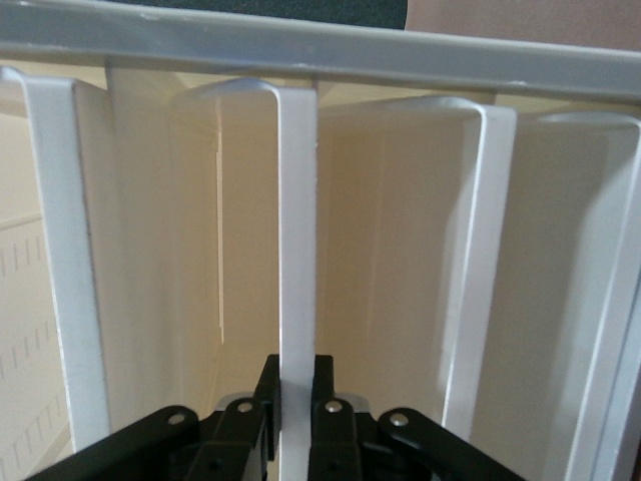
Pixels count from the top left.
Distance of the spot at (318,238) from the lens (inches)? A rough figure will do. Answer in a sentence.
In camera coordinates, the spot at (318,238) has a depth of 13 inches.
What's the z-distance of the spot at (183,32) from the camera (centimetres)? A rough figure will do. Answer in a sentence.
The spot at (183,32) has a depth from the camera of 11 centimetres.
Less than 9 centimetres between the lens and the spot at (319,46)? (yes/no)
no
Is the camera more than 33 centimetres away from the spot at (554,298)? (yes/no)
no
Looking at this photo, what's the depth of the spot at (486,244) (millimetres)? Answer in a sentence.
The spot at (486,244) lies at roughly 138 millimetres from the camera.
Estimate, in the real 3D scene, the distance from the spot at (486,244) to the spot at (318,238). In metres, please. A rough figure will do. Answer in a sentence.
From the spot at (486,244) to the spot at (318,238) it is 0.21 metres.
